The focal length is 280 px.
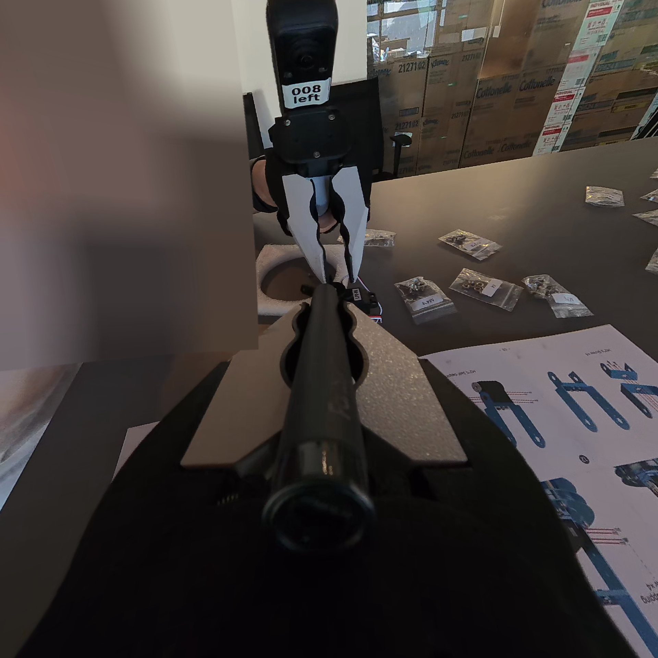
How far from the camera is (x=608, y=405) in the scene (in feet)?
0.633

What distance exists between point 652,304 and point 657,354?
0.063m

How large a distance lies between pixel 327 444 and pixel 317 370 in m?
0.024

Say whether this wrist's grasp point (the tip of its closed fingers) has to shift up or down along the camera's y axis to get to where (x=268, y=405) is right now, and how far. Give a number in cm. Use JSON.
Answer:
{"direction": "down", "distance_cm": 3.5}

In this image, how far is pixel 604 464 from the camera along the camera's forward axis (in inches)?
6.55

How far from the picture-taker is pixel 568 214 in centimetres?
36.3

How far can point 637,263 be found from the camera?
11.35 inches

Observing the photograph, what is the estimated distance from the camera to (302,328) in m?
0.120

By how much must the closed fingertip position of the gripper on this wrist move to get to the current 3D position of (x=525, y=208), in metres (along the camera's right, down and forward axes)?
(0.275, -0.154, 0.231)

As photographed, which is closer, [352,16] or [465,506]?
[465,506]

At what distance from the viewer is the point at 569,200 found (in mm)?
384

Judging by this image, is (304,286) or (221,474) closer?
(221,474)

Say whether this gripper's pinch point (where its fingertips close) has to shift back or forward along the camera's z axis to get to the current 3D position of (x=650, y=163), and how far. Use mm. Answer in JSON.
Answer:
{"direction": "forward", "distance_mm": 284}

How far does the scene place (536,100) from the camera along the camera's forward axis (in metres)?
2.254

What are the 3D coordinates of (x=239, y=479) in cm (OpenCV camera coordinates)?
(-2.0, 3.4, 6.2)

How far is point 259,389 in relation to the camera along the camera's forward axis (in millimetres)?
83

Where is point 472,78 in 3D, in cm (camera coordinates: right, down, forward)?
(108.9, -189.8, 209.6)

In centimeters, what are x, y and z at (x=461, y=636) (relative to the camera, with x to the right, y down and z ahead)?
(1.8, 4.3, 3.8)

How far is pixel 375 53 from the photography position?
1.912 m

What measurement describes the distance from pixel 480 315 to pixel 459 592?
259mm

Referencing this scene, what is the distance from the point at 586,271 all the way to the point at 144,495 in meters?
0.395

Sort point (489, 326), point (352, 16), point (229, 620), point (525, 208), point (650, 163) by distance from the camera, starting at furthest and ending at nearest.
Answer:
point (352, 16) > point (650, 163) > point (525, 208) > point (489, 326) > point (229, 620)

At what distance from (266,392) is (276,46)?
0.223 m

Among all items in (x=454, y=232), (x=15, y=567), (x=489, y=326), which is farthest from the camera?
(x=454, y=232)

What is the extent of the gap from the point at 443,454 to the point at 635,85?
3921mm

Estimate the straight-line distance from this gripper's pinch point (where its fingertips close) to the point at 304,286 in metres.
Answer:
0.164

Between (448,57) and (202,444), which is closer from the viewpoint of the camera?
(202,444)
